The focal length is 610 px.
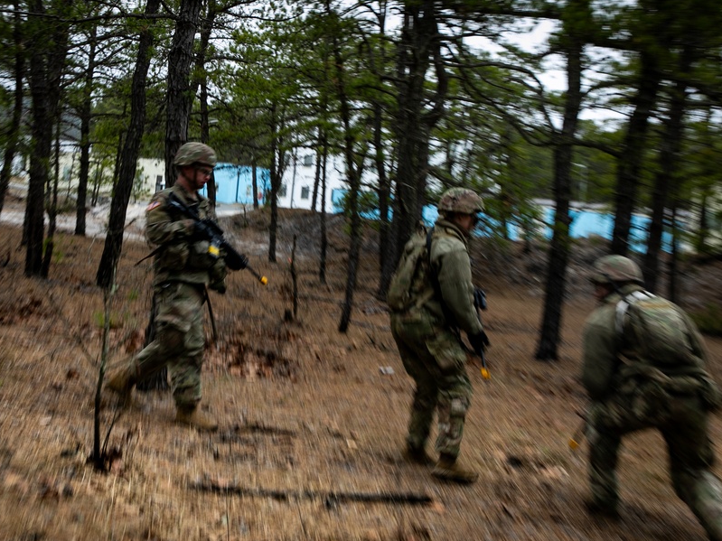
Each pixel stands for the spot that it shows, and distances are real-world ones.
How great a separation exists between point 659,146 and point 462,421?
4.69 metres

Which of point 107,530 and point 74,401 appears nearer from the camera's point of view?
point 107,530

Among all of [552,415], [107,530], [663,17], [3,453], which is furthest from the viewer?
[552,415]

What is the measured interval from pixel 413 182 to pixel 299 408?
13.7ft

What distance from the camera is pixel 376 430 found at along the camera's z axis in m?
6.45

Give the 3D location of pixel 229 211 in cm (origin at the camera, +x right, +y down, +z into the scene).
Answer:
(-858, -382, 3976)

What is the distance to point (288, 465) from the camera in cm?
478

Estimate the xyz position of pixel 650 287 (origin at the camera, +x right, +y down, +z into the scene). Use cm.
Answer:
(448, 27, 958)

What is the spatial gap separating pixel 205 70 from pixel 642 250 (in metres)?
8.47

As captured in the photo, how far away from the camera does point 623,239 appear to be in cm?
887

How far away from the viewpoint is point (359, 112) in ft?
35.0

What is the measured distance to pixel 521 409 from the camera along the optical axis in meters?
8.37

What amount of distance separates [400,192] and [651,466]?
525cm

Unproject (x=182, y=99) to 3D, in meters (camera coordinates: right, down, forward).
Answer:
(-1.88, -1.79, 6.40)

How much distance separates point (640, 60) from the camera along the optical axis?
710 centimetres

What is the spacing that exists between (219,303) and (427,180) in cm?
537

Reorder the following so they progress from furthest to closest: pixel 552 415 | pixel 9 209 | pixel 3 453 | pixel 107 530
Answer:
pixel 9 209 → pixel 552 415 → pixel 3 453 → pixel 107 530

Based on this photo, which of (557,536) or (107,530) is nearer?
(107,530)

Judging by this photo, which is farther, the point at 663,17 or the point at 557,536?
the point at 663,17

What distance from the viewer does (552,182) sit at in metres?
10.7

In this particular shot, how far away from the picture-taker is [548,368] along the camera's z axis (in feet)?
38.3

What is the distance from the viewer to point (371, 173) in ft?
50.1

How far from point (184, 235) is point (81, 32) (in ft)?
14.5
